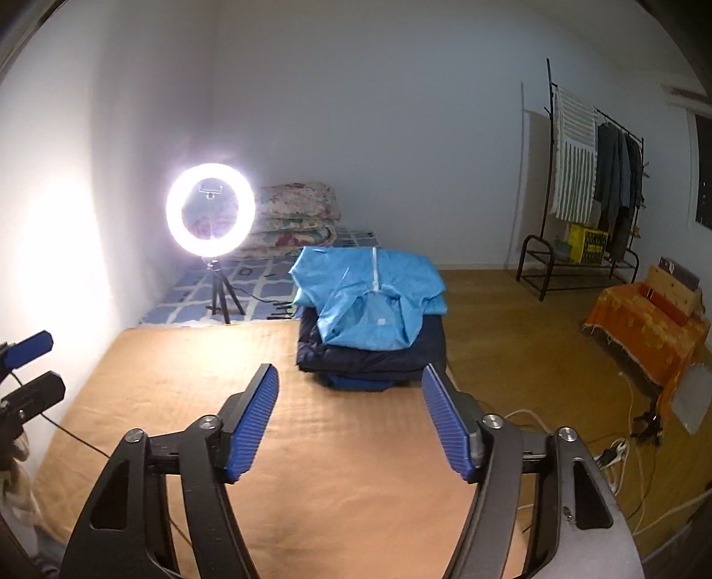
1. The spot at (333, 161) closer than the spot at (318, 230)? (yes/no)
No.
2. Depth to the spot at (543, 136), please. Use a full sentence.
The depth of the spot at (543, 136) is 1.51 m.
3. 0.8 m: is the spot at (326, 161) farther than that from the camera? (yes/no)
Yes.
4. For this image, determine the depth of the spot at (170, 218). Use a full sentence.
Looking through the camera, the spot at (170, 218) is about 0.66 m away.
5. depth of the spot at (231, 75)
Use a full sentence.
Relative to the camera, the spot at (231, 75) sits at a depth of 1.20 m.
